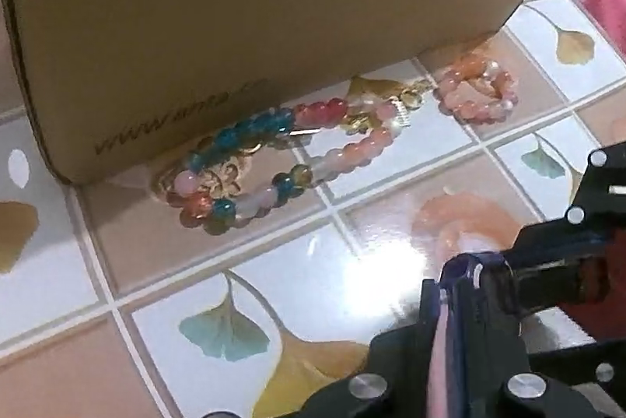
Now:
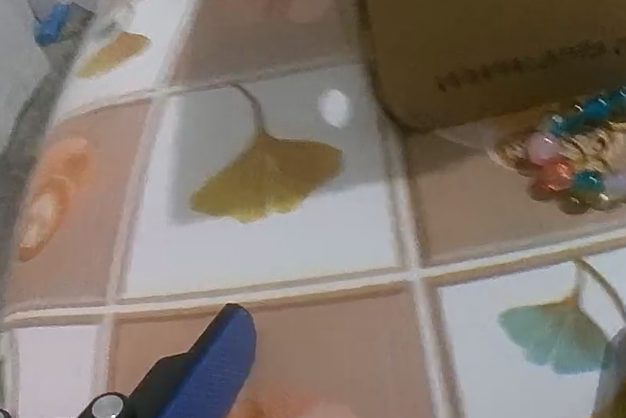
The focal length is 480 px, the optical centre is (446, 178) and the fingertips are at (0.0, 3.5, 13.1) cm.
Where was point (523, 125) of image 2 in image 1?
[174, 159]
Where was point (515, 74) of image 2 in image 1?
[156, 130]
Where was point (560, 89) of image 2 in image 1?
[199, 127]
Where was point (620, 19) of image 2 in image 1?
[253, 68]
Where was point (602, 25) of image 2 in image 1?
[235, 74]
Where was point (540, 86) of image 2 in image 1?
[181, 130]
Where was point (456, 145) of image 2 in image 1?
[123, 188]
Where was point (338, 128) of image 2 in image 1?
[25, 188]
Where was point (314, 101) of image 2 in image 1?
[4, 162]
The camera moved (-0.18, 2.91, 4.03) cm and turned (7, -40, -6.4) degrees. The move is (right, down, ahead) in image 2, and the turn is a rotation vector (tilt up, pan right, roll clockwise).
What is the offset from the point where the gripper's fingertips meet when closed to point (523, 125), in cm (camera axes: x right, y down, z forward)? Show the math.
In image 1: (174, 159)
Lens distortion: noticeable, but triangulation still works here
Without the rotation = (174, 159) rotated by (-7, 40, 6.4) degrees = (534, 210)
Disparity in y = 210 − 125 = 85 px
Pixels from centre = 210 − 178 = 32 px
Depth = (focal length × move down − pixels from centre × move ahead) / disparity = (480 × 2.91 − 32 × 4.03) / 85 = (1396.8 − 128.96) / 85 = 1267.84 / 85 = 14.9 cm
Right of the camera = (x − centre x) × depth / focal length = (523 − 446) × 14.9 / 480 = 2.4 cm
Down from the camera = (y − centre y) × depth / focal length = (125 − 178) × 14.9 / 480 = -1.6 cm
Offset = (right, down, depth) − fingertips = (2.4, -1.6, 14.9) − (0.0, 3.5, 13.1) = (2.4, -5.1, 1.8) cm
Would closing now pinch that exact spot? no
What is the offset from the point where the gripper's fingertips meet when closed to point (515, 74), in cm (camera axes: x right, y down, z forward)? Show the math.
In image 1: (156, 130)
Lens distortion: too large to triangulate
Estimated depth ≈ 14.6 cm
Right of the camera ≈ 2.2 cm
Down from the camera ≈ -3.3 cm
Offset = (right, down, depth) − fingertips = (2.2, -3.3, 14.6) − (0.0, 3.5, 13.1) = (2.2, -6.8, 1.5) cm
Would closing now pinch that exact spot? no
